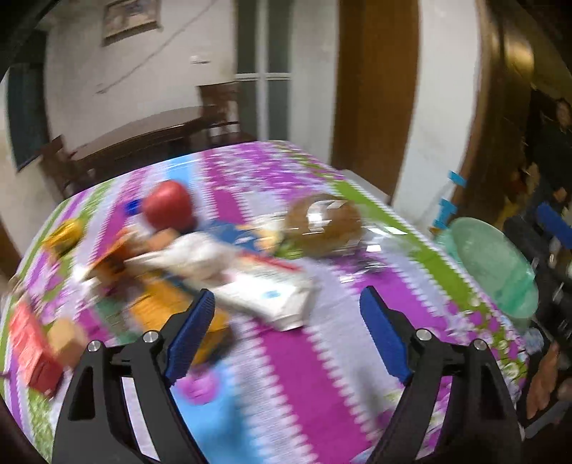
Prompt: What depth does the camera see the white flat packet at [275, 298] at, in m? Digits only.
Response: 0.176

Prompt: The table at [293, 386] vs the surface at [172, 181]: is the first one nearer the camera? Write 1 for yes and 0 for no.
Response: 1

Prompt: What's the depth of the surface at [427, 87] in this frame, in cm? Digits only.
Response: 92.3

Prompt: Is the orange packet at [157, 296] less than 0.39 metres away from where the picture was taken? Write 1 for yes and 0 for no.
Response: 1

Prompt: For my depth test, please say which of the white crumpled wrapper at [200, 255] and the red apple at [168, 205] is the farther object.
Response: red apple

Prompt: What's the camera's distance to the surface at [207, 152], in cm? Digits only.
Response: 54.7

